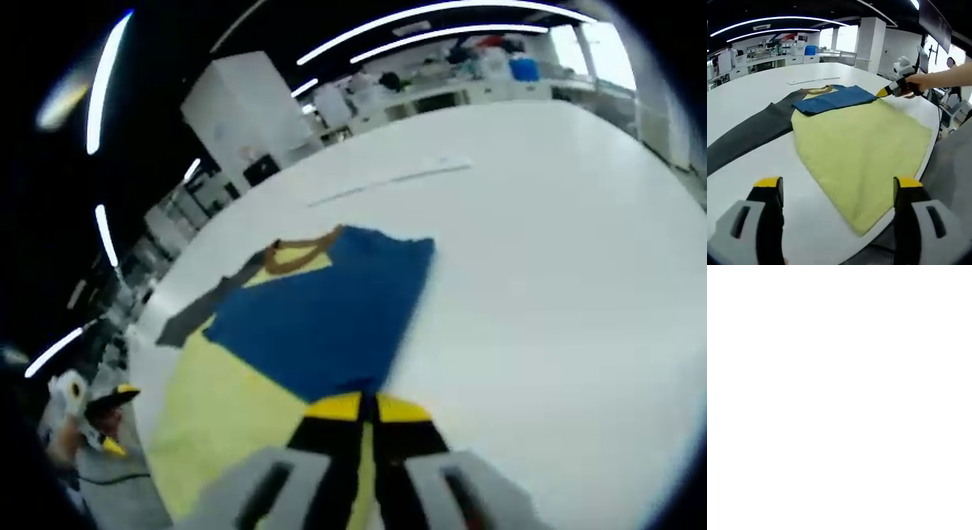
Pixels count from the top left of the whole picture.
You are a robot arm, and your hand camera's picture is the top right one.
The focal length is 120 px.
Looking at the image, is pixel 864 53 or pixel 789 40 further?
pixel 789 40

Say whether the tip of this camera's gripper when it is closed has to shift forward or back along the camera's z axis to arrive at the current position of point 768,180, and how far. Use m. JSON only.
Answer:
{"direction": "back", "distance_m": 0.038}

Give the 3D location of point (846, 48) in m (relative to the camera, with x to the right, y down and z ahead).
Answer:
(0.401, -4.200, 4.767)

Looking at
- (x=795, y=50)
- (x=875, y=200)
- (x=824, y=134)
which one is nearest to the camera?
(x=875, y=200)

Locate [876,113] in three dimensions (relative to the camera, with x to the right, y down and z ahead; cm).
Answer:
(11.7, -5.9, 35.0)

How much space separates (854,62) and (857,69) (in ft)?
6.360

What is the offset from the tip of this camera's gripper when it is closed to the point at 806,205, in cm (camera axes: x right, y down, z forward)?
(-4.1, 5.5, 1.2)

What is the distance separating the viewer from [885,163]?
0.208 m

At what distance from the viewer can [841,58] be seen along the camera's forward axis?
8.211ft

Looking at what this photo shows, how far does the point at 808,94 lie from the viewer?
394mm

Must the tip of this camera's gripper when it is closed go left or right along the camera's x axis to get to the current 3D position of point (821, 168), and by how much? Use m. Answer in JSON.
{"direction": "left", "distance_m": 0.024}

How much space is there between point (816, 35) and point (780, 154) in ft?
25.803

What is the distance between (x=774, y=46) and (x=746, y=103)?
6084 millimetres

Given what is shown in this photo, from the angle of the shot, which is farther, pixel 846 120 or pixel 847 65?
pixel 847 65

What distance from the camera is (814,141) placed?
22.9 cm

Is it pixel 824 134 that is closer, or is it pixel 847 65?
pixel 824 134

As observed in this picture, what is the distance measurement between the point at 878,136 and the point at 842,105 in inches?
5.86

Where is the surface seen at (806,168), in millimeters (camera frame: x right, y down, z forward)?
(-56, 61, 184)

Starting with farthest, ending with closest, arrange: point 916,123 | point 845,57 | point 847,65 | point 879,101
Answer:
point 845,57 > point 847,65 > point 879,101 > point 916,123

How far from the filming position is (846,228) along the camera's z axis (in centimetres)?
11.8

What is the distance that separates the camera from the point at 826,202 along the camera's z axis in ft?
0.477

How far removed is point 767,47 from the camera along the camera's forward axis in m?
3.660

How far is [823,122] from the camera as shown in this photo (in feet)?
0.910

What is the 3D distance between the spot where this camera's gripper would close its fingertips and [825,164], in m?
0.071

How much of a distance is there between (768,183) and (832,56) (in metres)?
3.192

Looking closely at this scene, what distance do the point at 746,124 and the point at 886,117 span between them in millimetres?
405

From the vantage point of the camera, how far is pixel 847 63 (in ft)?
8.287
